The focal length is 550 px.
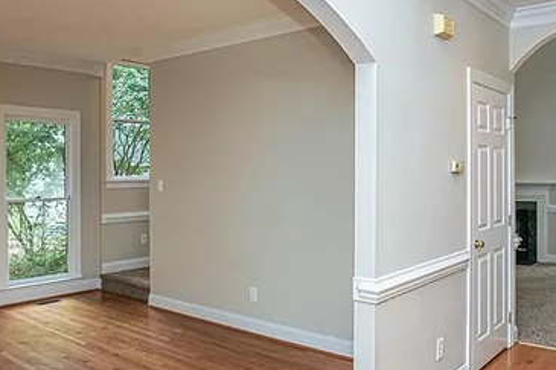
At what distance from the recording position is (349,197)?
13.3 ft

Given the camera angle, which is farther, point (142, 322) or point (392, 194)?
point (142, 322)

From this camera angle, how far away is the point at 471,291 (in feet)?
11.8

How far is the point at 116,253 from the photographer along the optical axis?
6.66m

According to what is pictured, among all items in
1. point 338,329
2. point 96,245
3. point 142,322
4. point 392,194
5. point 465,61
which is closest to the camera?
point 392,194

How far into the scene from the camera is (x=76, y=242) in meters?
6.19

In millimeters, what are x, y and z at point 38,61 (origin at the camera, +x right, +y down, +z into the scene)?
(-2469, -1278, 5730)

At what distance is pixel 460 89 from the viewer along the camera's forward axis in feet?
11.3

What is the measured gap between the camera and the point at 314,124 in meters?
4.23

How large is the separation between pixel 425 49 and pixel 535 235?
238 inches

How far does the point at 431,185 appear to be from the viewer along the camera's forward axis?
123 inches

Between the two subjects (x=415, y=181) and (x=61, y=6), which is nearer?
(x=415, y=181)

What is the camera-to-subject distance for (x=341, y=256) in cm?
411

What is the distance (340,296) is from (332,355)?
43cm

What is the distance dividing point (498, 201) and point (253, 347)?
213cm

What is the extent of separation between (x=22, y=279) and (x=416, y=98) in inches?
183

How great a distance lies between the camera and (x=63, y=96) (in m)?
5.99

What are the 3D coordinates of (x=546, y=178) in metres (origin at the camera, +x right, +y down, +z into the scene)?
(3.97, -0.09, 8.16)

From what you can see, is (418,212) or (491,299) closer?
(418,212)

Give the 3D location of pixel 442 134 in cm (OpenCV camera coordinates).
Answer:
(97, -30, 323)

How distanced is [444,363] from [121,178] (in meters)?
4.62

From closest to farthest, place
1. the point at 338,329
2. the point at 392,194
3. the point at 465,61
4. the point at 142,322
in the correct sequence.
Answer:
the point at 392,194 → the point at 465,61 → the point at 338,329 → the point at 142,322

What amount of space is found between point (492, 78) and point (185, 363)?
293cm
